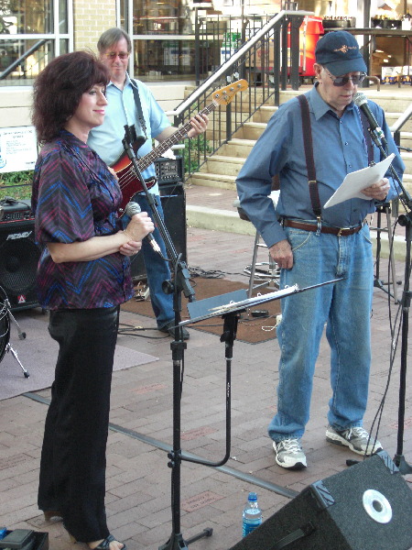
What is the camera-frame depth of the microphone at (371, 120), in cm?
415.2
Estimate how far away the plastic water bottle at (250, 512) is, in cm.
361.1
